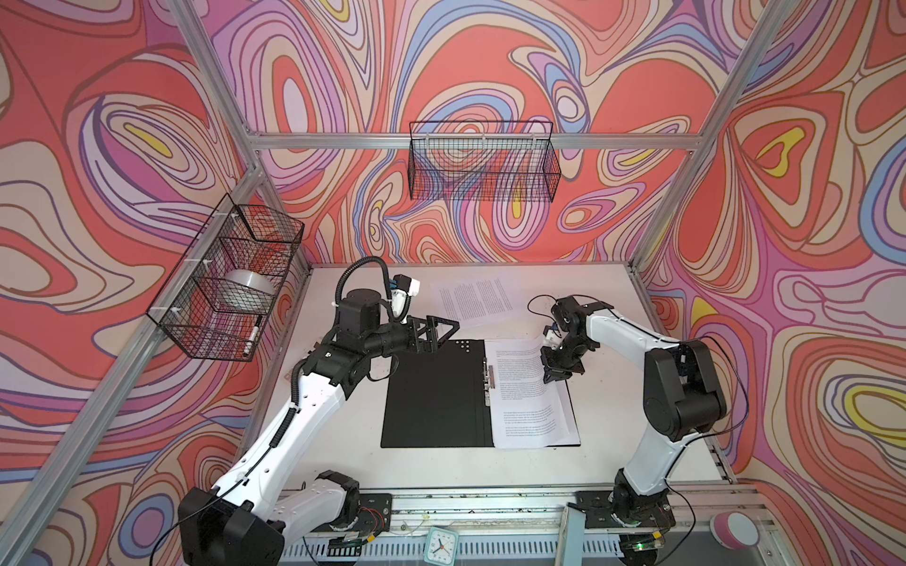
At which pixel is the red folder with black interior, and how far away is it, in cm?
(442, 397), 91.9 cm
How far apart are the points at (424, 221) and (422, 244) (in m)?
0.095
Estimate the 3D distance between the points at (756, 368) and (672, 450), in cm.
40.7
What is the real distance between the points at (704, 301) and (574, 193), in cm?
47.1
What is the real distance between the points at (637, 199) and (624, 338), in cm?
67.5
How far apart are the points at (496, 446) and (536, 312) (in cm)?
34.7
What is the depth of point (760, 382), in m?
0.762
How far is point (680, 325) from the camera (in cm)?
104.5
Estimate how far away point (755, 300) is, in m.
0.773
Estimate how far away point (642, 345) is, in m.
0.557
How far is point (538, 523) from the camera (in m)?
0.741
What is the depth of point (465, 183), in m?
1.043
